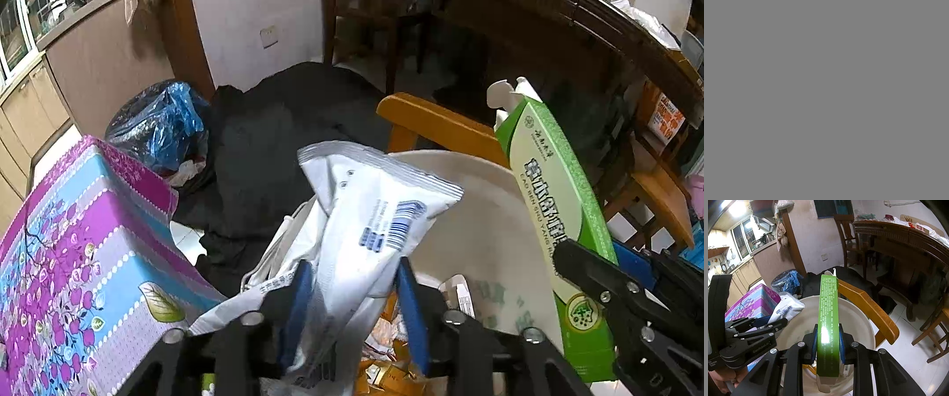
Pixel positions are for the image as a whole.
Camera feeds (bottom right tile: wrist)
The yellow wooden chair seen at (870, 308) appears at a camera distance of 0.198 meters.
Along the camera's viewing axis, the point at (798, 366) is 0.054 meters out.
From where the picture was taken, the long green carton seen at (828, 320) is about 0.111 meters away.
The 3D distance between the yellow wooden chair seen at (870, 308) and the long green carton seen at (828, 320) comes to 0.131 meters.
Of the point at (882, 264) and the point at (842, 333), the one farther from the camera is the point at (882, 264).
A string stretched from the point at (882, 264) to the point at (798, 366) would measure 1.511 meters.
